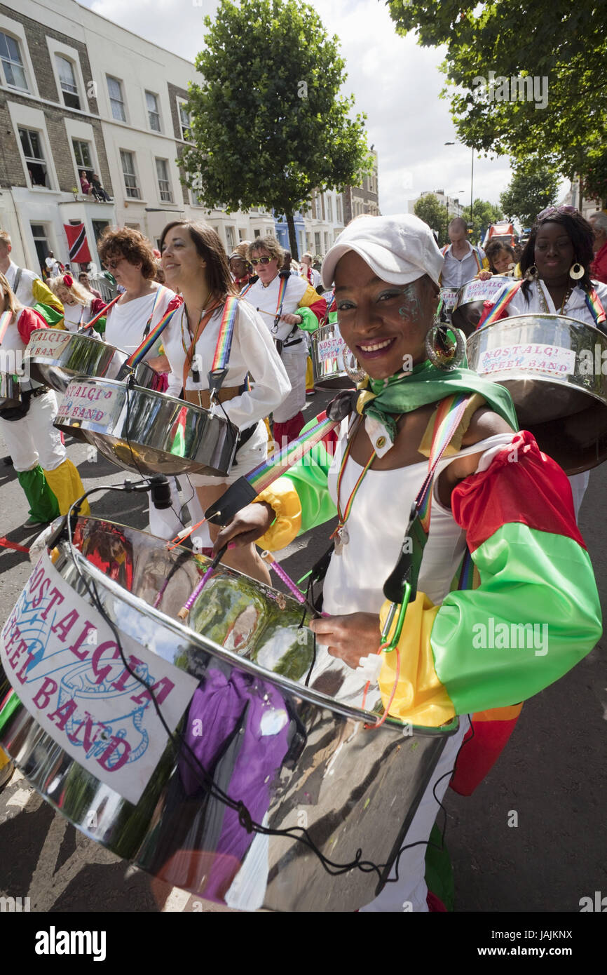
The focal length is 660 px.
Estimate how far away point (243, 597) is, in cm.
144.8
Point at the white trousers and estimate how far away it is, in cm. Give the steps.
Position in the image: (417, 832)
Opposite edges: (394, 912), (464, 715)
Size in the image = sqrt((464 - 394)^2 + (912 - 715)^2) = 209 px
True size ≈ 39.7 cm
Depth = focal length * true size / size in the image = 660 * 39.7 / 209 = 125.4 cm
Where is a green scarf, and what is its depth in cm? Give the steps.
Position in the image: (427, 392)
Opposite edges: (357, 396), (507, 390)
Size in the image = sqrt((507 - 357)^2 + (396 - 390)^2) = 150 px
True size ≈ 27.0 cm
Depth = focal length * true size / size in the image = 660 * 27.0 / 150 = 118.8 cm
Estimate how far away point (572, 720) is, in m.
2.158
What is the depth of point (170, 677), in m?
0.924
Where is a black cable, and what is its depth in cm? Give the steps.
Position in the image: (192, 757)
Opposite edges: (66, 524), (332, 875)
Size in the image = sqrt((332 - 66)^2 + (875 - 524)^2) = 440 px
True size ≈ 62.2 cm
Depth = focal length * true size / size in the image = 660 * 62.2 / 440 = 93.3 cm
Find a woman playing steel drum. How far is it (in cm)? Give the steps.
Position in the image: (460, 527)
Opposite edges: (382, 219), (436, 907)
Size in the image = sqrt((436 - 382)^2 + (907 - 219)^2) = 690 px
True size ≈ 118.9 cm
Depth = focal length * true size / size in the image = 660 * 118.9 / 690 = 113.7 cm
